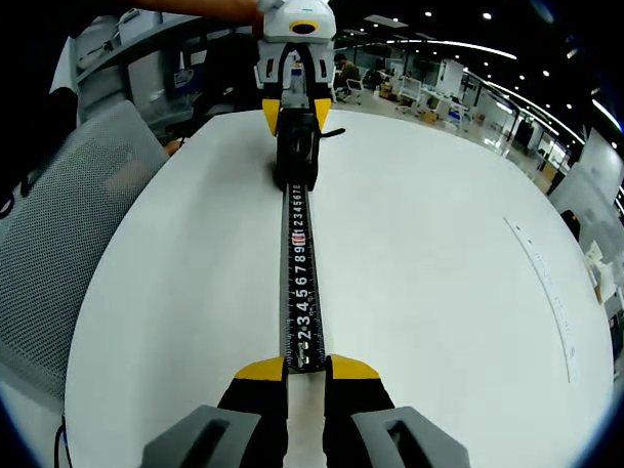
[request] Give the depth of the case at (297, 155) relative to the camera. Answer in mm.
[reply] 220 mm
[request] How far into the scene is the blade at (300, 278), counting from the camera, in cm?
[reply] 15.6 cm
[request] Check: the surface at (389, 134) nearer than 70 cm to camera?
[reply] Yep
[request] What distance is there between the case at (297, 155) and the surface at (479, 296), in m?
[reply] 0.236 m
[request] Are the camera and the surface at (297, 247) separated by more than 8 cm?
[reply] Yep
